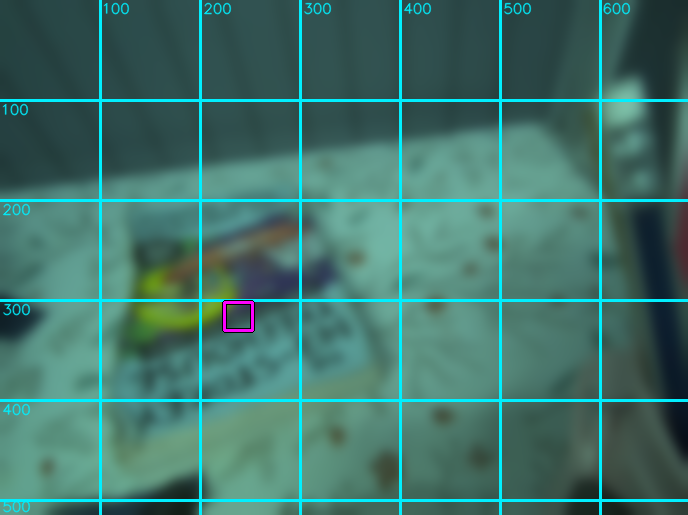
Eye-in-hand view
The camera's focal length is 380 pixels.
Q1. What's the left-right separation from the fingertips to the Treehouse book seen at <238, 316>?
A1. It's 3.4 in to the left.

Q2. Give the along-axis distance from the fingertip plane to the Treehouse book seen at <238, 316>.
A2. The Treehouse book seen at <238, 316> is 5.3 in ahead.

